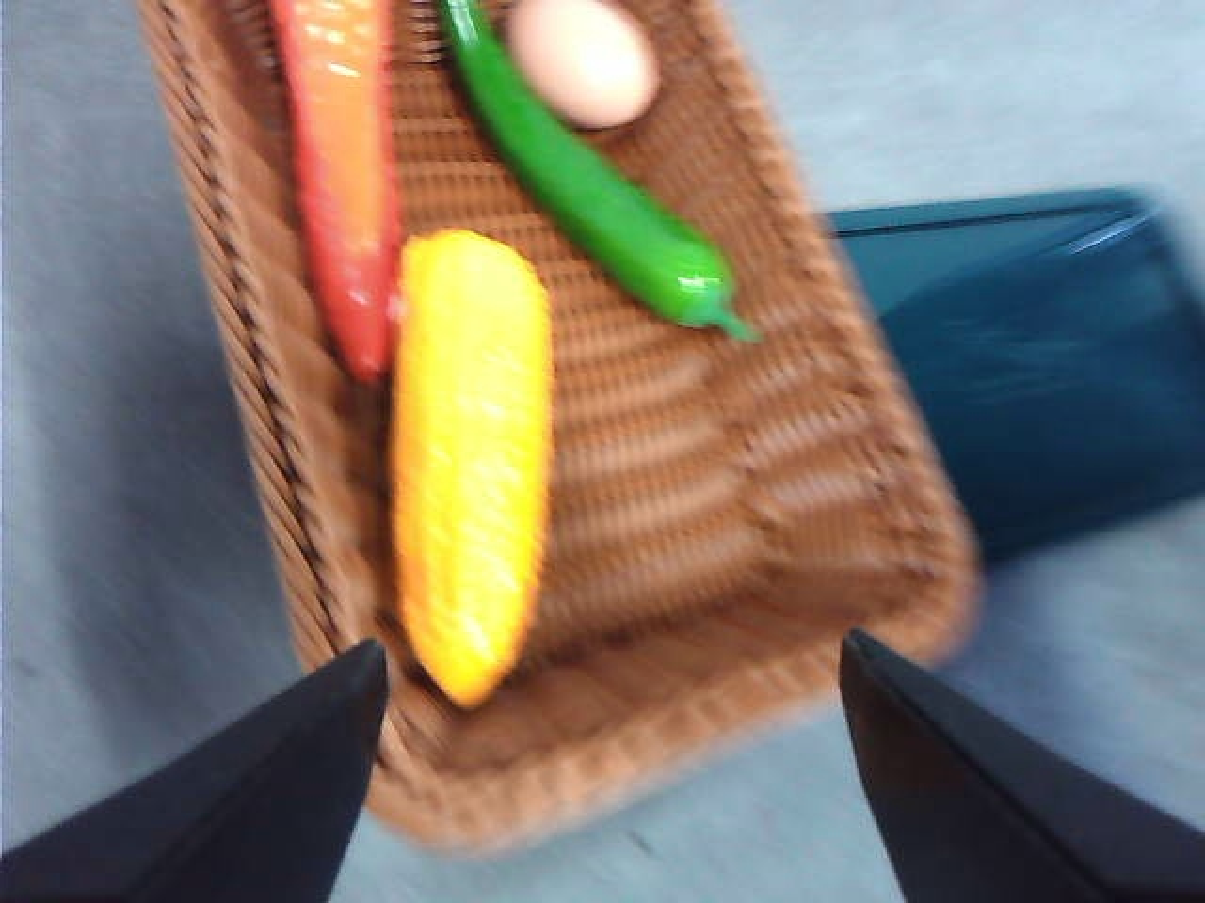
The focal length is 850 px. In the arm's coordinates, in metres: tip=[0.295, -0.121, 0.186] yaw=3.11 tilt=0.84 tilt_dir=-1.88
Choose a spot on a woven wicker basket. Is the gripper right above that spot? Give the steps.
Woven wicker basket: pixel (829, 508)
Spot straight below the gripper: (498, 745)
Error right in the image ≈ 0.112 m
Error up in the image ≈ 0.083 m
Image right, in the arm's axes = (cos(yaw), sin(yaw)) = (cos(3.11), sin(3.11)) = (-1.000, 0.032)
Image up, in the arm's axes = (-sin(yaw), cos(yaw)) = (-0.032, -1.000)
Move = error right × image right + error up × image up = 0.112 × (-1.000, 0.032) + 0.083 × (-0.032, -1.000) = (-0.115, -0.079) m
New position = tip + move = (0.295, -0.121) + (-0.115, -0.079) = (0.180, -0.200) m
Distance to move = √((-0.115)² + (-0.079)²) = 0.140 m
Lined up (within 0.02 m)? 0.140 ≥ 0.02, so no
